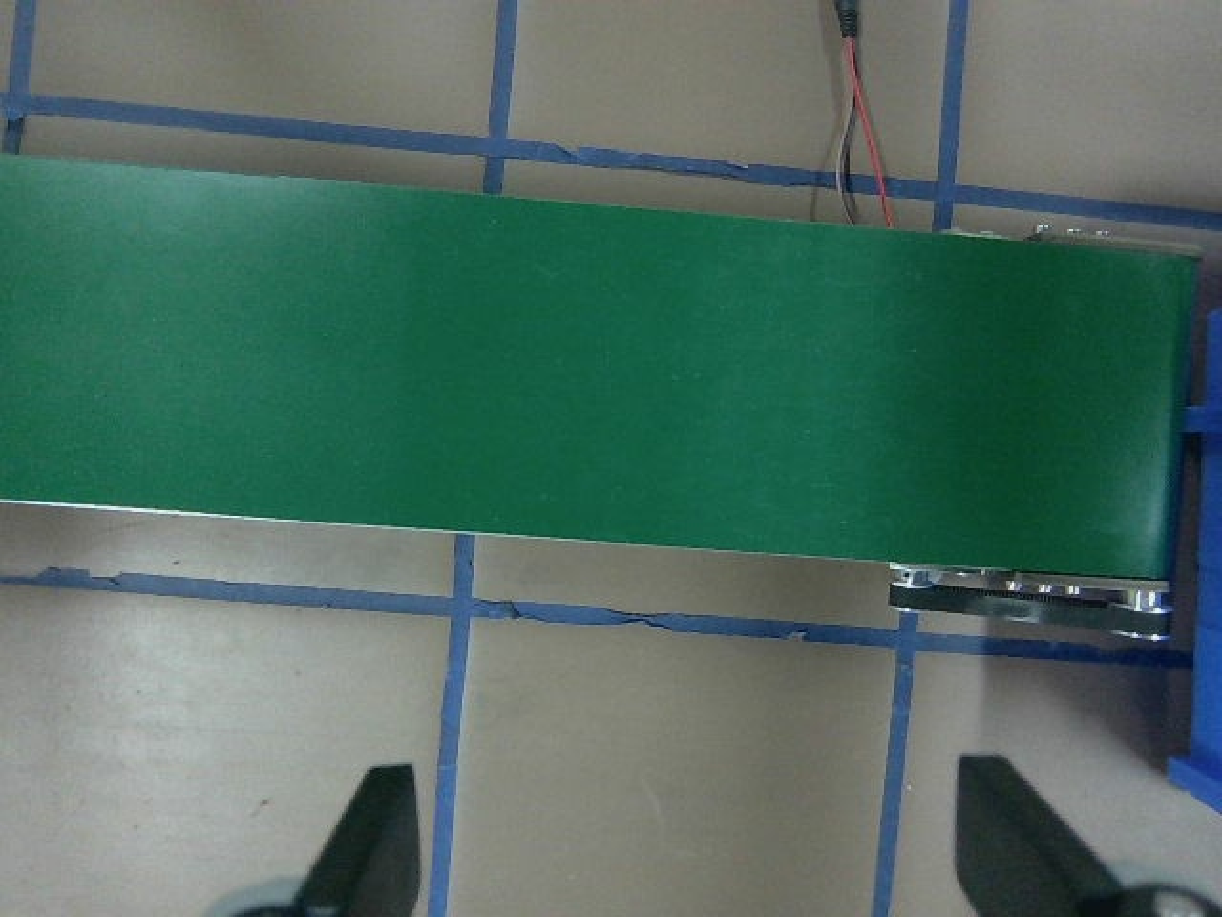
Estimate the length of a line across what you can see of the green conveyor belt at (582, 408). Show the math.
Physical size ≈ 14.7 cm
Opposite edges: (572, 538), (598, 207)
Apparent size = √((598 − 572)² + (538 − 207)²) = 332 px
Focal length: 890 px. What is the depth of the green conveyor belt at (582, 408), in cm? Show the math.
Depth = focal length × physical size ÷ apparent size = 890 × 14.7 ÷ 332 = 39.4 cm
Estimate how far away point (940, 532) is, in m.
0.403
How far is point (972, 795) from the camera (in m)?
0.138
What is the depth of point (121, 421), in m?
0.385
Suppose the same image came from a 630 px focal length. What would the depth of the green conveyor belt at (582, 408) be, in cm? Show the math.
Depth = focal length × physical size ÷ apparent size = 630 × 14.7 ÷ 332 = 27.9 cm
